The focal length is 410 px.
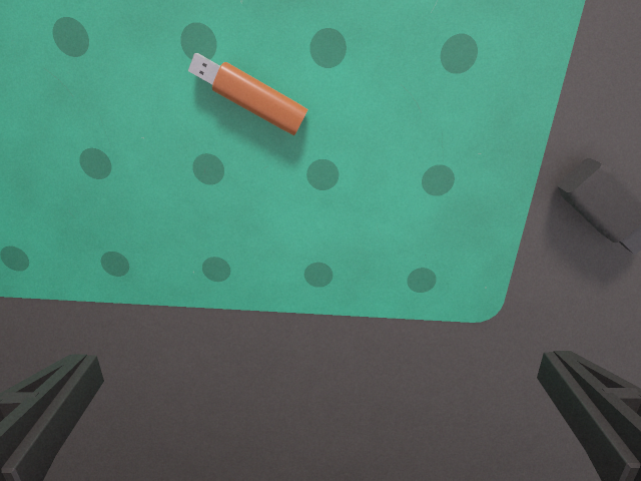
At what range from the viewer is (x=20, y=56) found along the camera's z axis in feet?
0.618

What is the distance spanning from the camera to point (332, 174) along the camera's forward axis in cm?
20.6

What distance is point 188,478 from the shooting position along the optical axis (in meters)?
0.309

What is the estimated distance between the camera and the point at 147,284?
237 millimetres

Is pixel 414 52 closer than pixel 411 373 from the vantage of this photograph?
Yes

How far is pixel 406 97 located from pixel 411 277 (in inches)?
3.73

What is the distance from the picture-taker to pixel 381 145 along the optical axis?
19.9 cm

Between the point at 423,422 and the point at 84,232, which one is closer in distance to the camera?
the point at 84,232

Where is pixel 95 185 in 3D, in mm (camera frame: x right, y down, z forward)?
(-116, -28, 213)

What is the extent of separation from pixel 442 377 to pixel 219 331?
0.140m

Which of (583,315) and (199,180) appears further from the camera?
(583,315)

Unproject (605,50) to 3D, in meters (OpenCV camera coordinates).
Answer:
(0.123, -0.082, 0.179)

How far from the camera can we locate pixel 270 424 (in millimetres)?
282

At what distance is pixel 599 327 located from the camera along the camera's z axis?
0.239m

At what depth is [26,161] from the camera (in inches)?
8.24

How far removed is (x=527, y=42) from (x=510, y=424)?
0.755ft

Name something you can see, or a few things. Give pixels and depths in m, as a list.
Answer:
- plug [249, 93]: 0.181 m

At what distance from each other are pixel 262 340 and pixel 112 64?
0.165 metres
